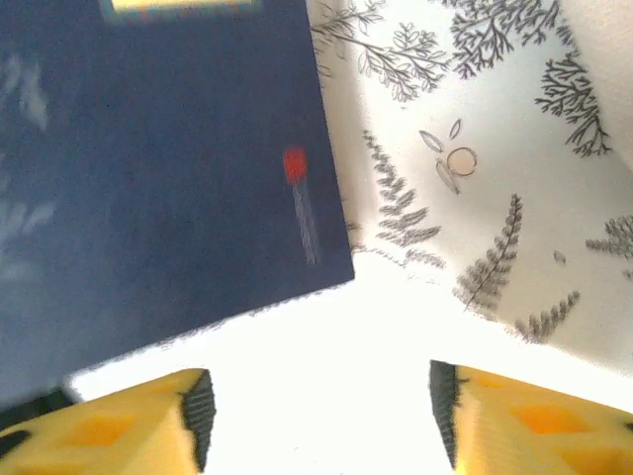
Let me know how far beyond the surface at (136, 93) the surface at (423, 398) sits along the viewing direction.
A. 9 cm
B. 4 cm
B
does the surface at (480, 377) sit closer to the lens than the surface at (399, 157) does
A. No
B. Yes
B
Which is nearer to us in this shot, the surface at (84, 263) or the surface at (320, 15)?
A. the surface at (84, 263)
B. the surface at (320, 15)
A
